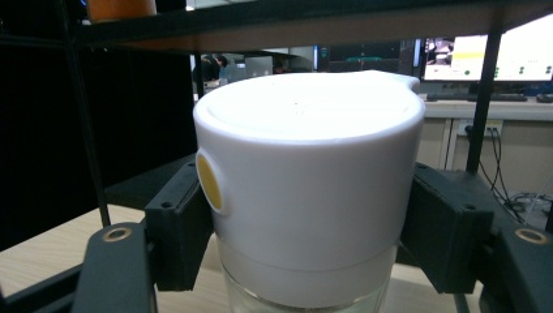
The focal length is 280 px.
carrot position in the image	Not in this picture.
